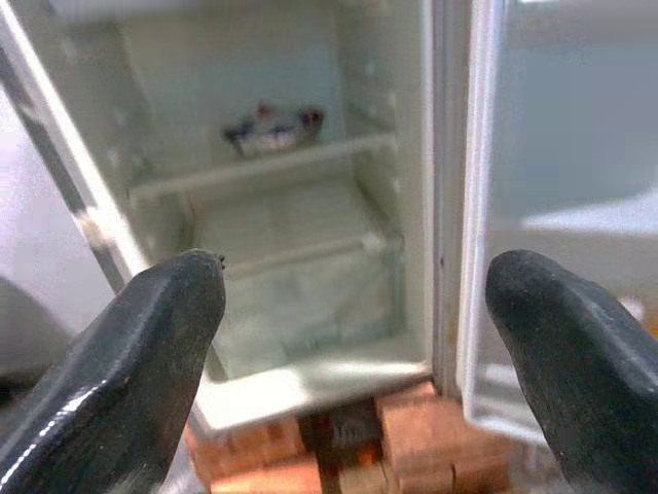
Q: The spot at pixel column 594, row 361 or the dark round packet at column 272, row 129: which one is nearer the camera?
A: the spot at pixel column 594, row 361
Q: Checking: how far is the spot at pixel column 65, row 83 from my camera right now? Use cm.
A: 45.6 cm
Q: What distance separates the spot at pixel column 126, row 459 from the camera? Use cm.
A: 6.2 cm
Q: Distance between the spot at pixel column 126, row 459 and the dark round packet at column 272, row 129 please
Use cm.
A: 58.9 cm
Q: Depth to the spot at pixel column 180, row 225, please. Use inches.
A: 30.7 in
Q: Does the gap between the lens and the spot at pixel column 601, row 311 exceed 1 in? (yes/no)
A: yes
